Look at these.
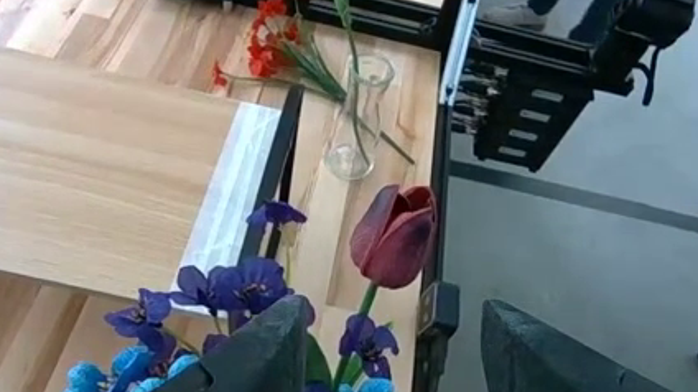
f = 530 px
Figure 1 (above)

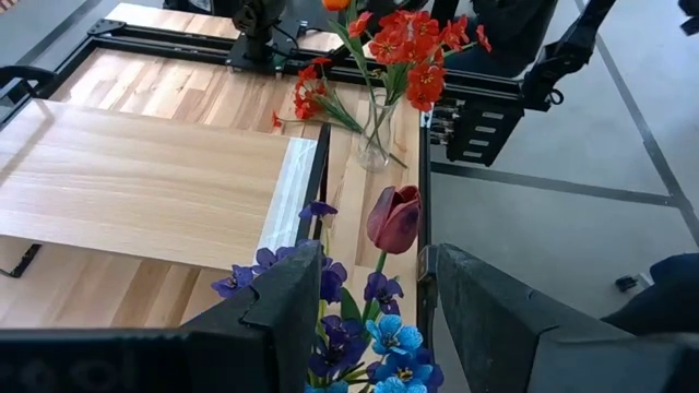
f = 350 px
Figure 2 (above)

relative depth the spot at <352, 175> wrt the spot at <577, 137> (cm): -139.1
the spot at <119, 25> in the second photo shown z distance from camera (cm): 79.0
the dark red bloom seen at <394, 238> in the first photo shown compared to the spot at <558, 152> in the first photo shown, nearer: dark red bloom seen at <394, 238> in the first photo shown
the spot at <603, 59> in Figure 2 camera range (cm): 248.1
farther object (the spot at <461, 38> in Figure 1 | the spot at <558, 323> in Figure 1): spot at <558, 323> in Figure 1
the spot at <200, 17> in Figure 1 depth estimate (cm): 74.5
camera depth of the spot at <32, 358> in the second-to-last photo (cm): 45.3
